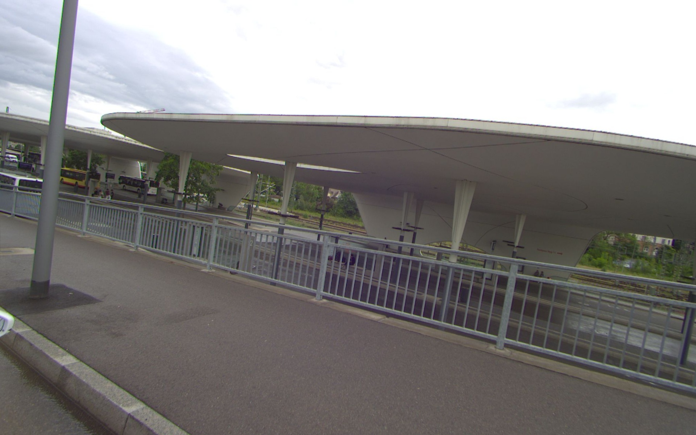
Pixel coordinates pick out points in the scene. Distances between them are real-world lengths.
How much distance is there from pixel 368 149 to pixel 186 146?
40.7 ft

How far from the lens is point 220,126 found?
14710 millimetres

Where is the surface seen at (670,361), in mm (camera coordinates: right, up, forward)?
(16387, -6614, 18245)

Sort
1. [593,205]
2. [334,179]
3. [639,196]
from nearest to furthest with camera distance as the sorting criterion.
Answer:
[639,196]
[593,205]
[334,179]

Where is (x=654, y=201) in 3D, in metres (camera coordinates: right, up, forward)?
(9.95, 0.80, 11.66)

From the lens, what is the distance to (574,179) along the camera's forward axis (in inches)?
424

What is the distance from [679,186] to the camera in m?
10.0

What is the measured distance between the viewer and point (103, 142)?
33.8 m

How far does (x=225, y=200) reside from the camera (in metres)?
67.9

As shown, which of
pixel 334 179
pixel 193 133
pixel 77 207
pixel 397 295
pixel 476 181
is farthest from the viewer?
pixel 334 179

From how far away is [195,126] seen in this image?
1579 centimetres

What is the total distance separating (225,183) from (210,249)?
6529 cm

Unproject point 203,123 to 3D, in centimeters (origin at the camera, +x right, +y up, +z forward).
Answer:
(-610, 419, 1494)

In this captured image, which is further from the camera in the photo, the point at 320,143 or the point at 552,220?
the point at 552,220

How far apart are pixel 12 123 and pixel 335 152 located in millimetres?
33652

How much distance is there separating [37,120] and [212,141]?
24034 mm

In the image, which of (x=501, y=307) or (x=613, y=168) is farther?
(x=501, y=307)

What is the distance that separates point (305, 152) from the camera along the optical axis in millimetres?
14793

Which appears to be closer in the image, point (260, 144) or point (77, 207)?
point (77, 207)

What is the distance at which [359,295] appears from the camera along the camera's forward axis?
2196cm

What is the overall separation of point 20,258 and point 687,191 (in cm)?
1600

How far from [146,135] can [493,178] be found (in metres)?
18.6

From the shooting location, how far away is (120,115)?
18.3 meters
